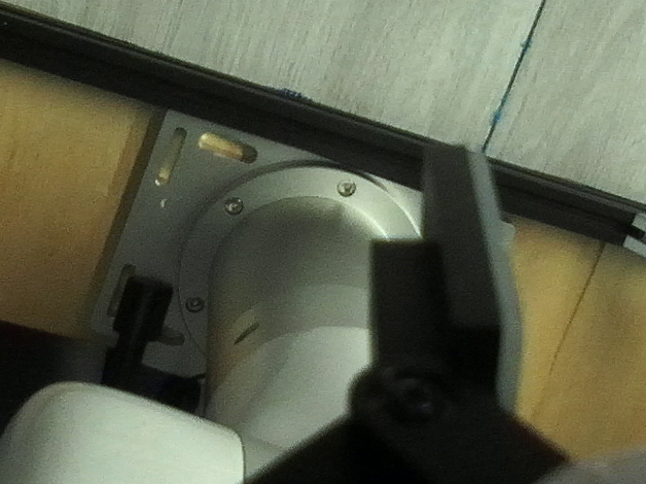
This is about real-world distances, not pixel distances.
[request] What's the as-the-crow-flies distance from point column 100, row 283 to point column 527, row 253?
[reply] 8.3 inches.
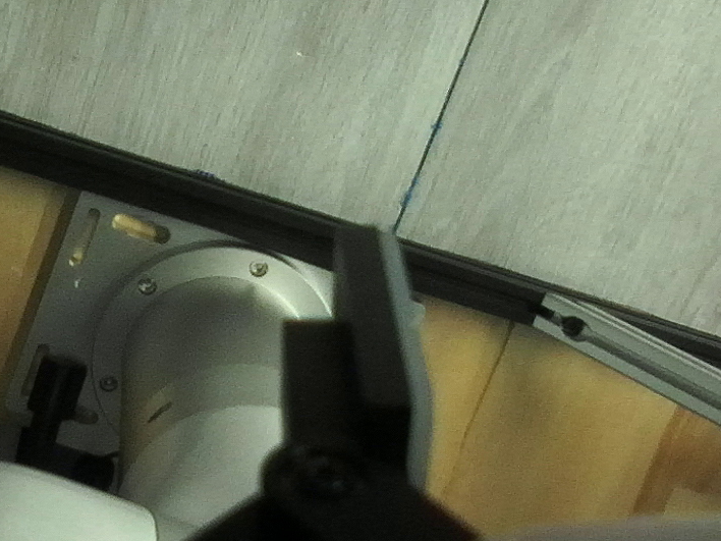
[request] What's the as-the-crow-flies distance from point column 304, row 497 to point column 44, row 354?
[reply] 17.6 inches.
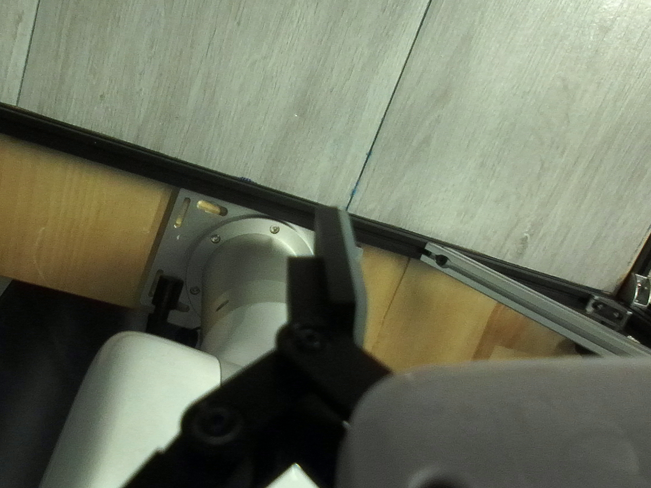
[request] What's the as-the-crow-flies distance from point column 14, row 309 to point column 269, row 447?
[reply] 29.0 inches.
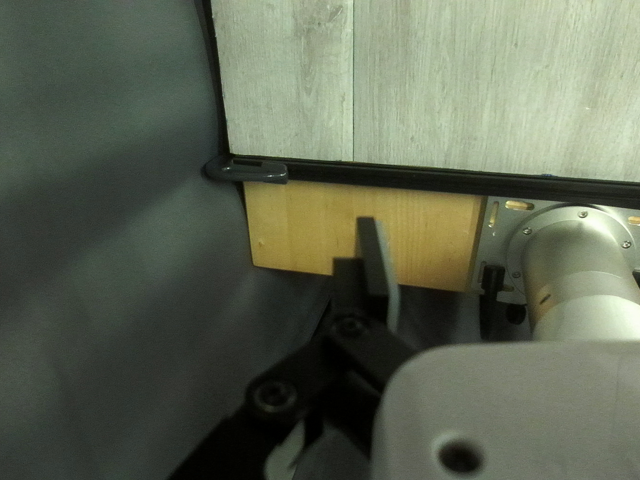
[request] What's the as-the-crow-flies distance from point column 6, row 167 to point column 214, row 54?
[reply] 10.7 inches.
